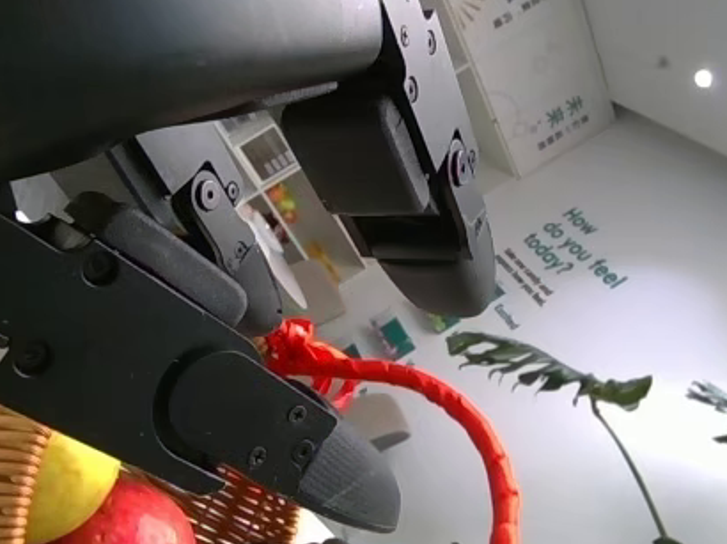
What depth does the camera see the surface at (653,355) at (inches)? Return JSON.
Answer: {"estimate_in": 117.5}
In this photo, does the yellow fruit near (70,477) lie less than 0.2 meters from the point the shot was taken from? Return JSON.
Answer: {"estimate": false}
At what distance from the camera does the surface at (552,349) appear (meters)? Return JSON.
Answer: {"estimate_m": 3.269}
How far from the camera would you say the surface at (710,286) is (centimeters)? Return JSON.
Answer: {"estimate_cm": 307.7}
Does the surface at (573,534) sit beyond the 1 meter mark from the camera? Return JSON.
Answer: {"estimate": true}
